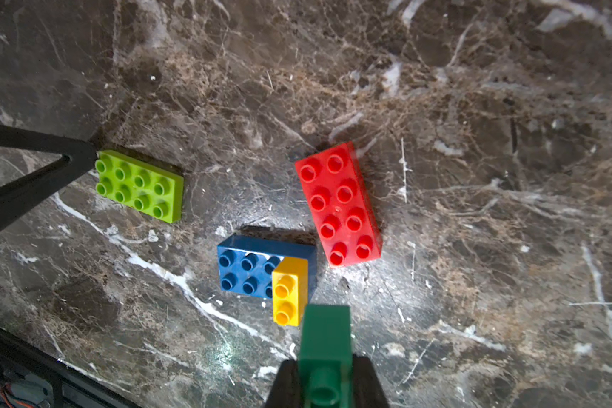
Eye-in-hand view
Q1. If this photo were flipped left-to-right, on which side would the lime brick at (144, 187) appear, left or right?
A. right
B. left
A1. A

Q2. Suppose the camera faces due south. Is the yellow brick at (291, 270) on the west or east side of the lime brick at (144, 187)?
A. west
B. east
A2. A

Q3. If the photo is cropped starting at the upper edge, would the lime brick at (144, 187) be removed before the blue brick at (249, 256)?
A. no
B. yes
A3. B

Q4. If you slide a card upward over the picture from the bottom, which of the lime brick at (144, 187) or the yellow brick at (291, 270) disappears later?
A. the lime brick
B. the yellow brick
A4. A

